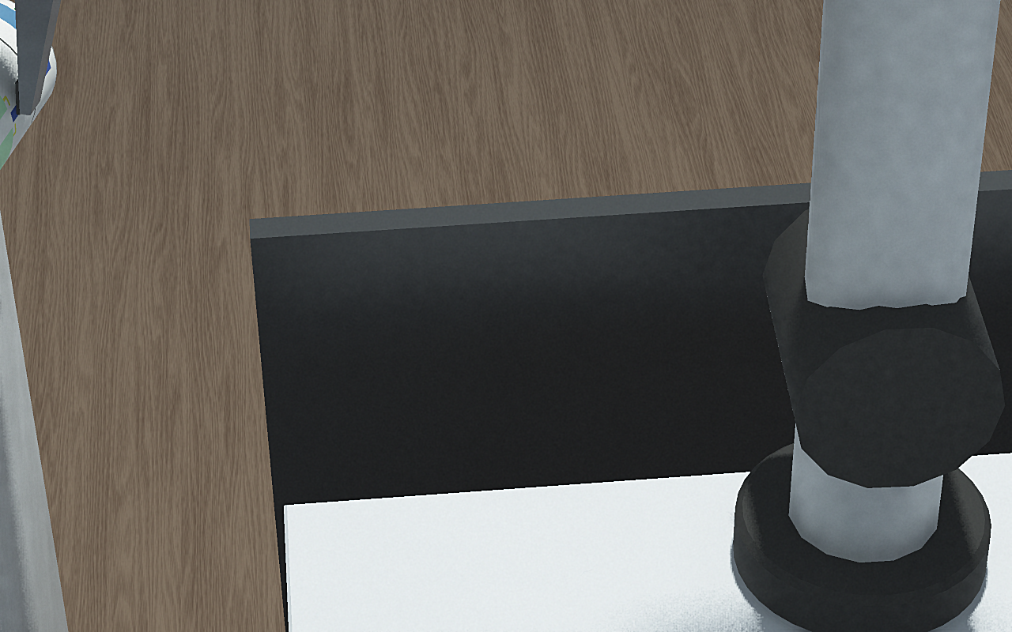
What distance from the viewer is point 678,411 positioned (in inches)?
66.40

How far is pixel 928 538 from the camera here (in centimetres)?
145.7

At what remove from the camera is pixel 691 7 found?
336.5 cm

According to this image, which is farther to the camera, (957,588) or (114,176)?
(114,176)

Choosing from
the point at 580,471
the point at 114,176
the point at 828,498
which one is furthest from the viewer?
the point at 114,176

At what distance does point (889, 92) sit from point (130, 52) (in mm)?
2155

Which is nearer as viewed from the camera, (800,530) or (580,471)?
(800,530)

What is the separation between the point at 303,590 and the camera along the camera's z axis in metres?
1.482

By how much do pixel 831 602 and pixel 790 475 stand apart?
0.325 feet

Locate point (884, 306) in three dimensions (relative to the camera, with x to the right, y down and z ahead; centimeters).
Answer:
(19.2, -0.5, 133.4)

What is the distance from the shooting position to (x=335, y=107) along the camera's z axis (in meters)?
3.195

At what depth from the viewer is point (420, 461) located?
66.62 inches

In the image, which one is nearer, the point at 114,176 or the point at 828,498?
the point at 828,498

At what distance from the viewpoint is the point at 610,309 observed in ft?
5.346

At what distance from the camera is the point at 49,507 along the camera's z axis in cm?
263.4

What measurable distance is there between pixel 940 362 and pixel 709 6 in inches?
81.68

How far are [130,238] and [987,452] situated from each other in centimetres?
146.9

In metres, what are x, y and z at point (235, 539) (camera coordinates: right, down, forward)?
(-0.267, 0.221, 2.594)

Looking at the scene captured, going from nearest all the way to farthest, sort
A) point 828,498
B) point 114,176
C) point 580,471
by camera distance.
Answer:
point 828,498 → point 580,471 → point 114,176

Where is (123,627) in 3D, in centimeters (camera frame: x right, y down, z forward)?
(-36.3, 29.6, 250.0)

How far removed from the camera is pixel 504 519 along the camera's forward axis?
152.6 centimetres

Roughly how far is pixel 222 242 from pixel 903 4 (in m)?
1.829

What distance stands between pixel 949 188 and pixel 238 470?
4.858ft
